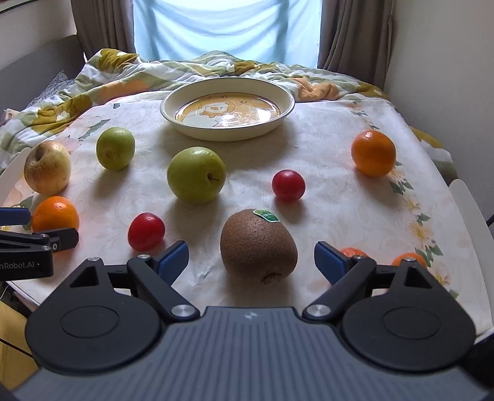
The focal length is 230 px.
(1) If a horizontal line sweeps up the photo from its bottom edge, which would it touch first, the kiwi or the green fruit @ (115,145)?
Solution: the kiwi
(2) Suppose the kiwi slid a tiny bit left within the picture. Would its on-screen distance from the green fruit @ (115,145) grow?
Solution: no
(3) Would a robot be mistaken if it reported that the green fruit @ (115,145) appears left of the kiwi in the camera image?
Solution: no
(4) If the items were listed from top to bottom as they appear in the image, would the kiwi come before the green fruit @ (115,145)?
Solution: no
